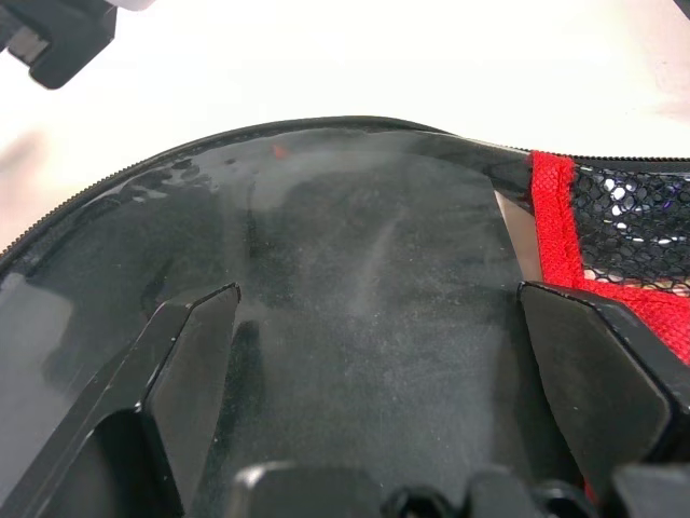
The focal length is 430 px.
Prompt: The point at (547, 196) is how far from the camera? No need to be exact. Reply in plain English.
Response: 11 centimetres.

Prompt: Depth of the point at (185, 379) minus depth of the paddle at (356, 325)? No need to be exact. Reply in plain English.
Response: Close to -4 centimetres.

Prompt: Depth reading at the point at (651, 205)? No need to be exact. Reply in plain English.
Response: I'd say 11 centimetres.

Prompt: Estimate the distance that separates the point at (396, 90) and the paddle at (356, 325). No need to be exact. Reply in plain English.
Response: Best guess: 12 centimetres.

